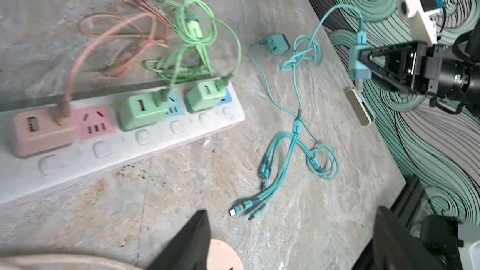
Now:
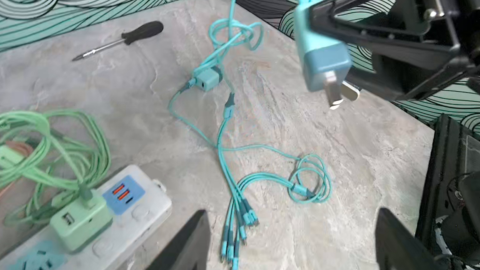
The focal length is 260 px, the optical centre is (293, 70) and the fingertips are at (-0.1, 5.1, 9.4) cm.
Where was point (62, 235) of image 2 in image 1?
[202, 97]
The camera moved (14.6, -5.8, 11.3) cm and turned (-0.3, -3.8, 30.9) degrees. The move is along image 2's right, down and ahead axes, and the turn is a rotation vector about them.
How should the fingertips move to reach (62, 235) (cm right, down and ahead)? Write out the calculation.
Match in image 1: (202, 97)
Lens distortion: small
Without the rotation = (202, 97) rotated by (0.3, 3.8, -30.9) degrees = (246, 133)
Disparity in x = 246 - 62 = 184 px
Pixels from centre = 246 - 293 = -47 px
Depth = (focal length * move right - pixels from centre * move ahead) / disparity = (260 * 14.6 - (-47) * 11.3) / 184 = (3796 - (-531.1)) / 184 = 4327.1 / 184 = 23.5 cm
Right of the camera: about -21.0 cm
Down from the camera: about 14.0 cm
Offset = (right, down, depth) - fingertips = (-21.0, 14.0, 23.5) - (-0.1, 5.1, 9.4) = (-20.9, 8.9, 14.1) cm
Between the fingers? no
